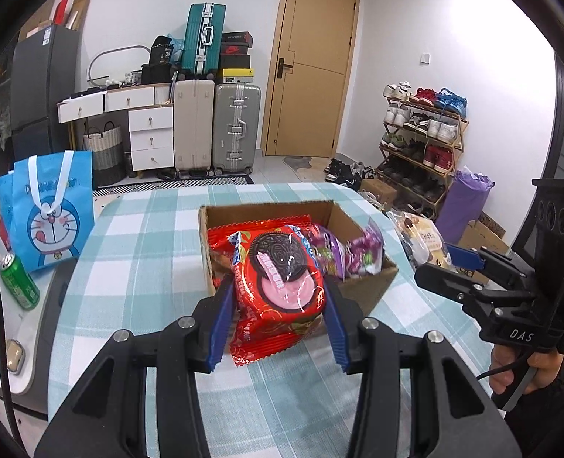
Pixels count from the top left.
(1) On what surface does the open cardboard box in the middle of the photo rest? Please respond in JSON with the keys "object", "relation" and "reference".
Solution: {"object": "open cardboard box", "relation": "on", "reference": "table covered with a checked cloth"}
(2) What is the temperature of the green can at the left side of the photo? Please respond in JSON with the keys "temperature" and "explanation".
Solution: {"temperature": null, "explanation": "The temperature of the can cannot be determined from the photo."}
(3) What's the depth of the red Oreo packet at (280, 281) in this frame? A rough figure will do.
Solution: About 0.1 metres
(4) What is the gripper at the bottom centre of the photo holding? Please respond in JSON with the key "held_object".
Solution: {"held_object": "a shiny red packet with a picture of a dark round cookie on it"}
